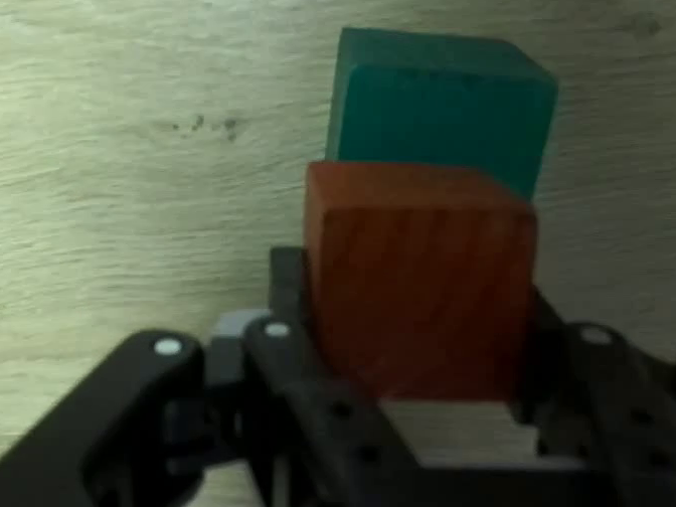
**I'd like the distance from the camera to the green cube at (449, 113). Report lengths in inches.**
7.1

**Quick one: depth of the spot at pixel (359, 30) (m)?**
0.222

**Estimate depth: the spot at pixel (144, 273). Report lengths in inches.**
10.2

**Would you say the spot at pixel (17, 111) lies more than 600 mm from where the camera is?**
no

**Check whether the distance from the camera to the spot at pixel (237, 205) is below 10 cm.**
no

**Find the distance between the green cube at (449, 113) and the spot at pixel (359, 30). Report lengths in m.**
0.057

